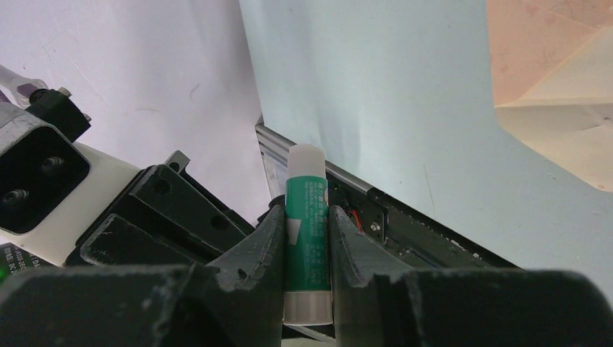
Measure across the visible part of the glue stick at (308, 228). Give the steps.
Physical size ≈ 7.6 cm
Opposite edges: (308, 144), (308, 324)
Apparent size = 324 − 144 = 180 px
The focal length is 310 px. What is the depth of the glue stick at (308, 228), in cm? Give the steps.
Depth = focal length × physical size ÷ apparent size = 310 × 7.6 ÷ 180 = 13.1 cm
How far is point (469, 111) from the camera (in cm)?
29.4
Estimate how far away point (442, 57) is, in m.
0.294
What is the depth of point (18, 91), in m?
0.131
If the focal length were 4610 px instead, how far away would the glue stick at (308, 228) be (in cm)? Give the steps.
Depth = focal length × physical size ÷ apparent size = 4610 × 7.6 ÷ 180 = 194.6 cm
